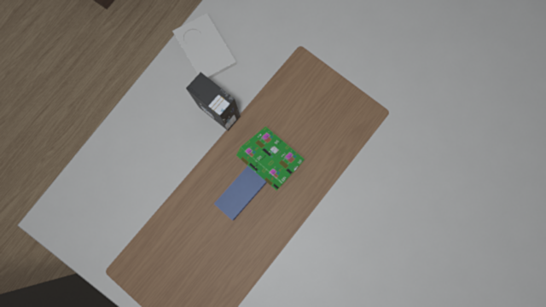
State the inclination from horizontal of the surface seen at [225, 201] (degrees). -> 0
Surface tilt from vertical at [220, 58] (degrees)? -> 90
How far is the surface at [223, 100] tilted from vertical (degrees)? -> 90
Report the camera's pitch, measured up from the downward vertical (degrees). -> 11
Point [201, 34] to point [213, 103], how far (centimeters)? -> 20.3
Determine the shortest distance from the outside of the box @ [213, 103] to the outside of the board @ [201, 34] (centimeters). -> 2.9
